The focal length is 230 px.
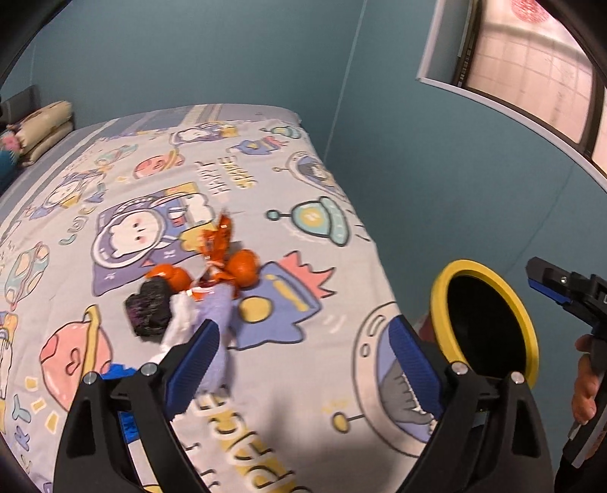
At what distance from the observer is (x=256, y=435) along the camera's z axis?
0.616 ft

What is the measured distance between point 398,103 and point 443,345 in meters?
0.979

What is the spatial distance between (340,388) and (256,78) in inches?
64.52

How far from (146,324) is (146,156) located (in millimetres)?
630

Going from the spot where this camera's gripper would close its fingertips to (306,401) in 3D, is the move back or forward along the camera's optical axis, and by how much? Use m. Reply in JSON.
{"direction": "forward", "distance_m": 0.095}

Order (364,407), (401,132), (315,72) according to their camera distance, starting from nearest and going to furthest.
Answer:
(364,407), (401,132), (315,72)

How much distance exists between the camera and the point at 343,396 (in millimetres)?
235

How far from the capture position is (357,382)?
0.820 ft

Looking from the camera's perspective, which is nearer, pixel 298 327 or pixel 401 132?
pixel 298 327

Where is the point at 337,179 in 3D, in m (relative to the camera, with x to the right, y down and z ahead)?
(0.224, -0.521, 1.482)

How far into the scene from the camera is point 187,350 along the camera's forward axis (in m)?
0.081

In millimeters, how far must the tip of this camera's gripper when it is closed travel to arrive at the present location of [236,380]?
162

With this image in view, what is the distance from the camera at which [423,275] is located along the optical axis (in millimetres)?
744

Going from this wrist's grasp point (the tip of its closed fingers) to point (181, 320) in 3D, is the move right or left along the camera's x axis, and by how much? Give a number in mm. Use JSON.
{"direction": "left", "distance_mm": 130}

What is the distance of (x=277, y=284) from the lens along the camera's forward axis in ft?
1.115

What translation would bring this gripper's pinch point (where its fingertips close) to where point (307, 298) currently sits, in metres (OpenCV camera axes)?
(0.005, 0.023, 0.199)

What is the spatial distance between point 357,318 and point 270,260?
161mm

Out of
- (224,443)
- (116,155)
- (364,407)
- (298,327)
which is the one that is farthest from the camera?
(116,155)

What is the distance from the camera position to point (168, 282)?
251 mm

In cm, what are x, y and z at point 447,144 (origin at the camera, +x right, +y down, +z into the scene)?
(46.3, -36.5, 58.3)

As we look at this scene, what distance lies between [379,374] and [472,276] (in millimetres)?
267

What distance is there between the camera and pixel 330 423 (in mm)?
209

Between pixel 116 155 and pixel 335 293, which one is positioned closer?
pixel 335 293

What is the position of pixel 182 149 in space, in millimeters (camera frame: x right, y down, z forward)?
(-386, -345, 615)

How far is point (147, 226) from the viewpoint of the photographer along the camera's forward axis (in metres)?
0.373

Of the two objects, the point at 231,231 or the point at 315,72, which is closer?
the point at 231,231

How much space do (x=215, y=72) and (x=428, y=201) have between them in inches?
57.20
